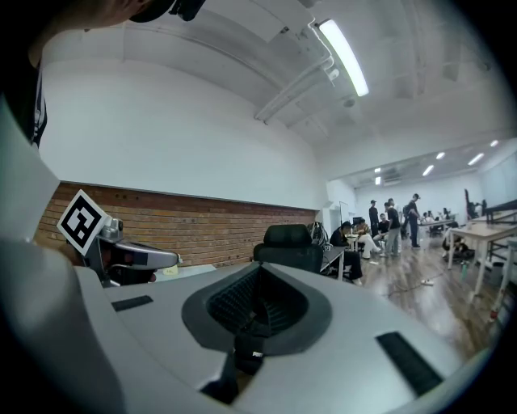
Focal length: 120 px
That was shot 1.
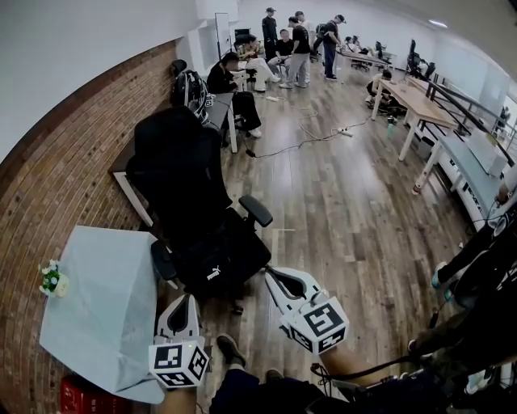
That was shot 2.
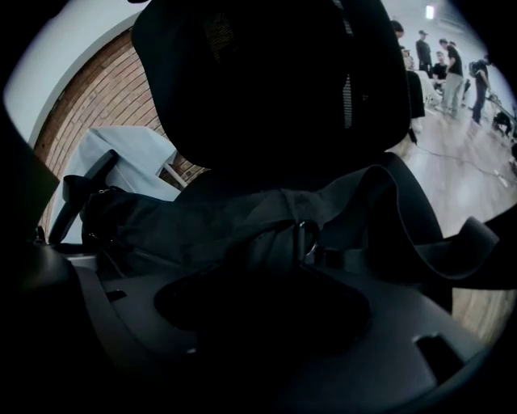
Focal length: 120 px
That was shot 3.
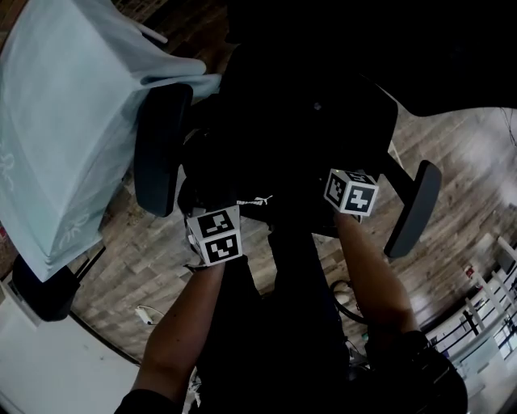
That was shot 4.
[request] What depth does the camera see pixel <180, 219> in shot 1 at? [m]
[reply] 1.00 m
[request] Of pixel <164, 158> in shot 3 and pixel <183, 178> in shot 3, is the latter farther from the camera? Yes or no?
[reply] yes
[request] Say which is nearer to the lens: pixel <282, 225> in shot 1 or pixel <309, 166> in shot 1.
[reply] pixel <282, 225> in shot 1
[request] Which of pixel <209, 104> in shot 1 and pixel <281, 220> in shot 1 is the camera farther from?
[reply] pixel <281, 220> in shot 1
